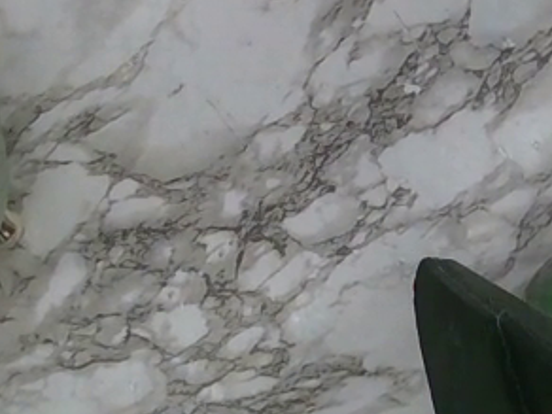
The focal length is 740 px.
Operator: Give me the range from the camera to the surface at column 503, row 235. (in cm)
Robot: 37.7
Operator: Say the depth of the surface at column 456, row 239. (in cm)
Robot: 38.0
Operator: Could you work out the distance between the surface at column 503, row 235 and the surface at column 399, row 265? (in cm)
Robot: 5.4
Operator: depth of the surface at column 399, row 265
(in cm)
Robot: 38.1
Operator: How much distance separates the camera from the surface at column 445, row 301? (in cm)
Robot: 13.3
